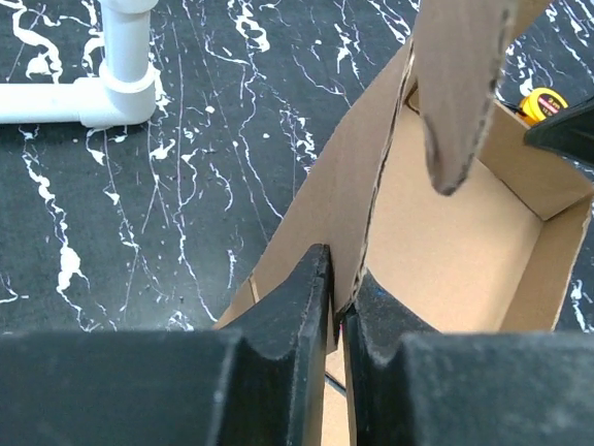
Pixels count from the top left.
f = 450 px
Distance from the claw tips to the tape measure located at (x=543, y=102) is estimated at 416 mm.
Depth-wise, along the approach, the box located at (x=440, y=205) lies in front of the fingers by 167 mm.
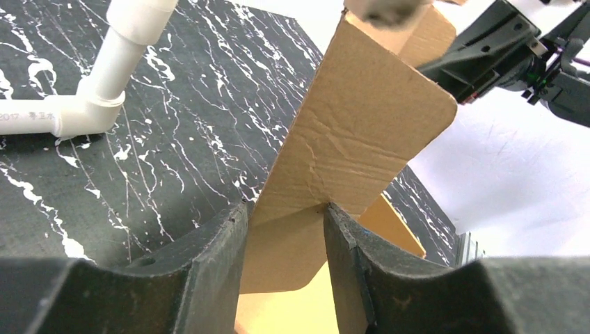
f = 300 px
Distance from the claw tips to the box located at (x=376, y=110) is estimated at 63 mm.
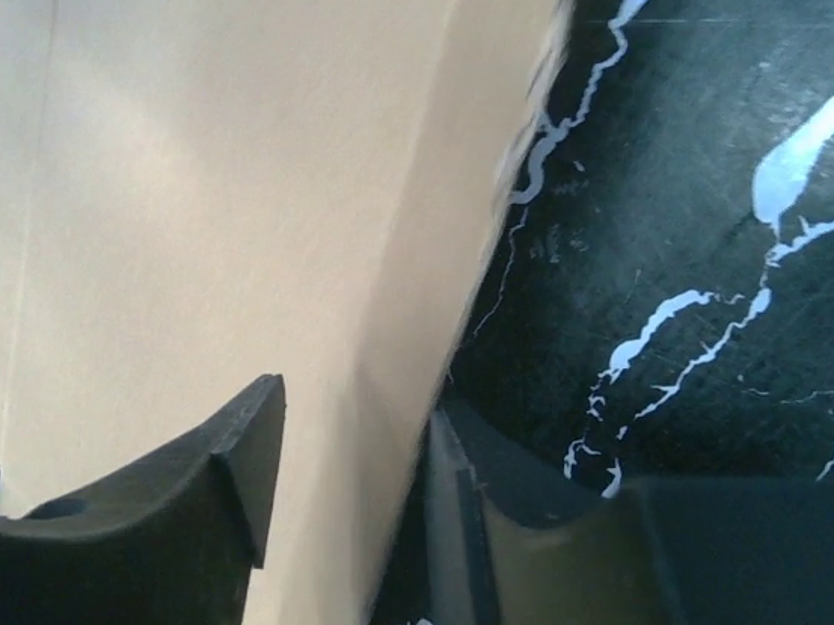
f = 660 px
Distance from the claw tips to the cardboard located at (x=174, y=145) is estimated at 113 mm.
